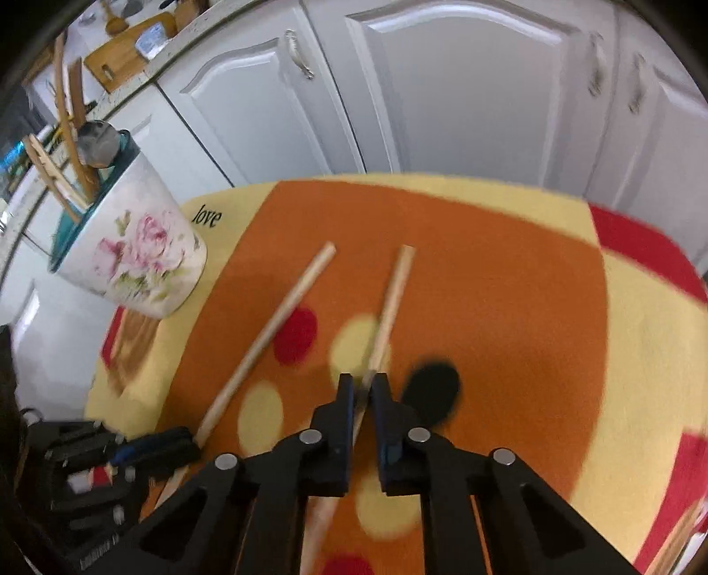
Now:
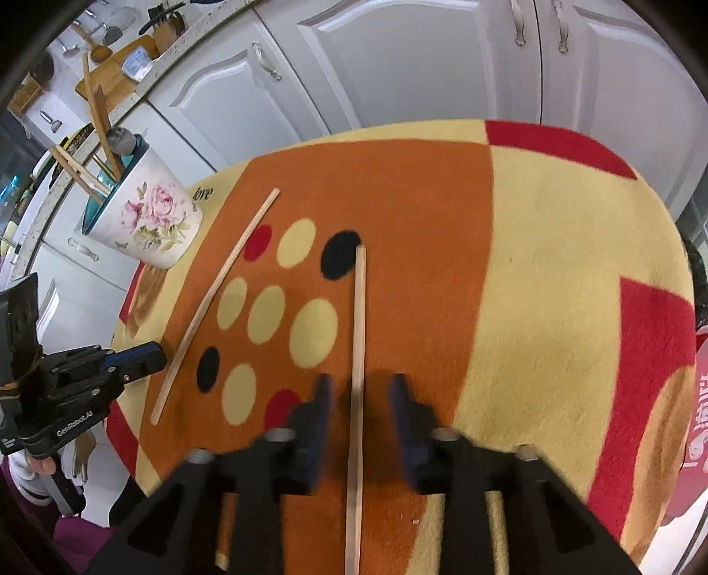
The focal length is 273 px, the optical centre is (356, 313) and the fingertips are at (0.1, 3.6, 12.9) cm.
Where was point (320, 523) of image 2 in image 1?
out of view
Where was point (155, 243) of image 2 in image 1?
[142, 294]
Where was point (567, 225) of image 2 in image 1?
[660, 381]
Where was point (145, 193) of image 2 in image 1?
[127, 227]
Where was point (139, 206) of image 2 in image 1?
[119, 246]
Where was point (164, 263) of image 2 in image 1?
[155, 313]
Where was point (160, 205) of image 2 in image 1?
[150, 244]
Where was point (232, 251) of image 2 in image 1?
[257, 339]
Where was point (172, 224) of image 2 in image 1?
[165, 269]
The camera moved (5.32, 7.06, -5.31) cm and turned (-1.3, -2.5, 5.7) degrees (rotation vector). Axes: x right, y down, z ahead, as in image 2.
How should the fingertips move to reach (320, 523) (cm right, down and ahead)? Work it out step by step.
In image 1: out of view, so can't triangulate
Depth by eye ≈ 11.4 cm
Right of the camera ≈ -2.0 cm
Down from the camera ≈ 11.3 cm
Offset = (right, down, depth) - fingertips = (-2.0, 11.3, 11.4) - (0.1, 3.6, 12.9) = (-2.1, 7.7, -1.5) cm
Is that point where the fingertips would close? no
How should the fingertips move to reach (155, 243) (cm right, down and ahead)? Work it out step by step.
In image 1: (142, 294)
Lens distortion: too large to triangulate
Depth by eye ≈ 22.1 cm
Right of the camera ≈ -21.1 cm
Down from the camera ≈ -7.4 cm
Offset = (right, down, depth) - fingertips = (-21.1, -7.4, 22.1) - (0.1, 3.6, 12.9) = (-21.2, -11.0, 9.2) cm
Is that point where the fingertips would close? no
